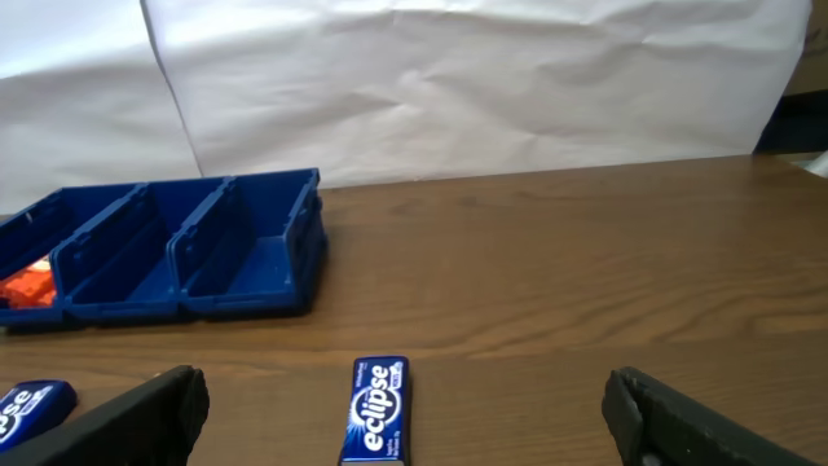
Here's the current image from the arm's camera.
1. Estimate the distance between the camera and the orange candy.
378 millimeters
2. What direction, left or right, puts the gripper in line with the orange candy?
left
